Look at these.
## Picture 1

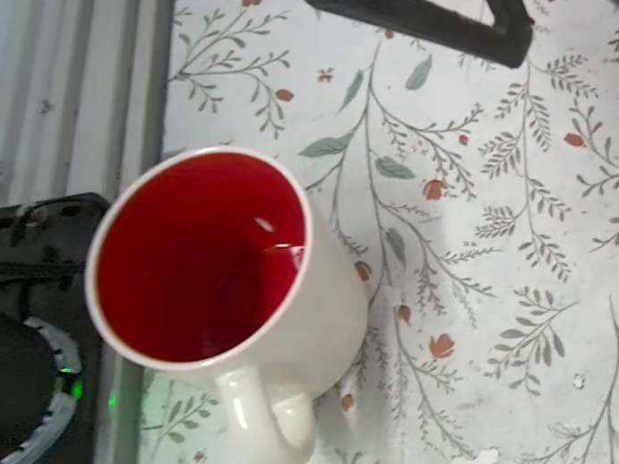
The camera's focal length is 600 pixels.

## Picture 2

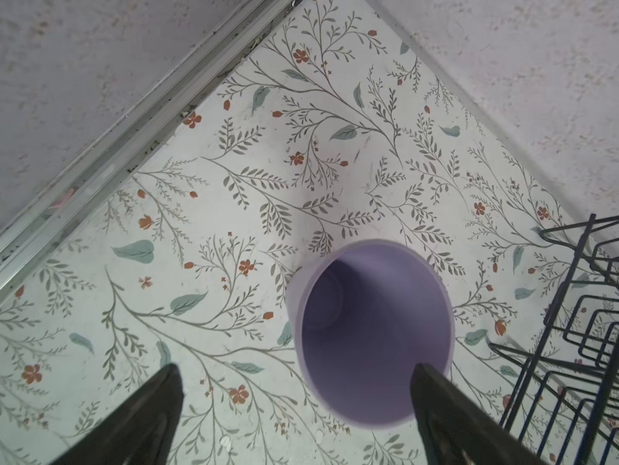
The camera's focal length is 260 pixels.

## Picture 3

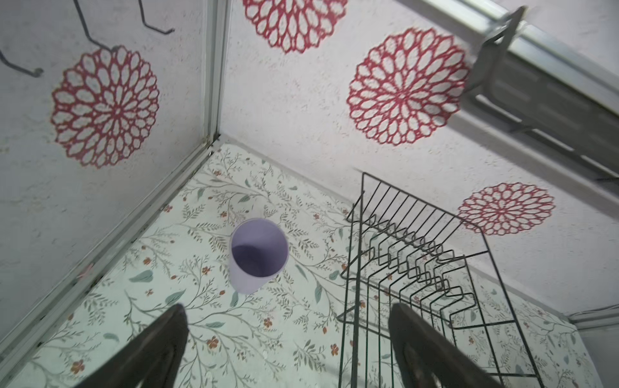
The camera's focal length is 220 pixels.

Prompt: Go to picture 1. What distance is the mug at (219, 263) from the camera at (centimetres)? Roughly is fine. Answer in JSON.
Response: {"value_cm": 31}

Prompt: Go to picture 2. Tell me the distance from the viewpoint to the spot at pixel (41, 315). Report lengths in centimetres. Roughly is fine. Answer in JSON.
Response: {"value_cm": 20}

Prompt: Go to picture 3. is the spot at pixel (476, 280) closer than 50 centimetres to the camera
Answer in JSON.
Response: {"value": false}

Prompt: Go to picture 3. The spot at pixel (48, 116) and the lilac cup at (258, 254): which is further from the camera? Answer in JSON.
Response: {"value": "lilac cup at (258, 254)"}

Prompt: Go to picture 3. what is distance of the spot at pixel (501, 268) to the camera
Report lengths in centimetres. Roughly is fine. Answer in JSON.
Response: {"value_cm": 64}

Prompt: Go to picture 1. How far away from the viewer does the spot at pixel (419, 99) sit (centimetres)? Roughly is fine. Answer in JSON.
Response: {"value_cm": 35}

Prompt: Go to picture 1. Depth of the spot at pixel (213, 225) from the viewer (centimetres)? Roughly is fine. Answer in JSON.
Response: {"value_cm": 30}

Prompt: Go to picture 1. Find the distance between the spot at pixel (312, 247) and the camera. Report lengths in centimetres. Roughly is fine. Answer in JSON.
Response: {"value_cm": 23}

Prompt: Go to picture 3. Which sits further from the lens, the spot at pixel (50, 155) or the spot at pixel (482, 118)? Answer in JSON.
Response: {"value": "spot at pixel (482, 118)"}

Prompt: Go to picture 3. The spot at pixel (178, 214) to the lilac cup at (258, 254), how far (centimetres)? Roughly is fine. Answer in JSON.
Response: {"value_cm": 18}

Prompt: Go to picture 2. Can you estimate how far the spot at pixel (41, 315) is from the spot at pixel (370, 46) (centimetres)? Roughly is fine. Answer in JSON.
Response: {"value_cm": 40}

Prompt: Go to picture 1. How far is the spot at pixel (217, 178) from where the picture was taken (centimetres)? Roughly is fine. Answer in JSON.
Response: {"value_cm": 28}

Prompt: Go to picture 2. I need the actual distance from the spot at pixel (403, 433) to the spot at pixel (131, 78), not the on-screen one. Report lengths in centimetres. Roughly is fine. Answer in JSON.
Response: {"value_cm": 43}

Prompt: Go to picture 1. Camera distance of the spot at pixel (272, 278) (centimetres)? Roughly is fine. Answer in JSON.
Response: {"value_cm": 32}

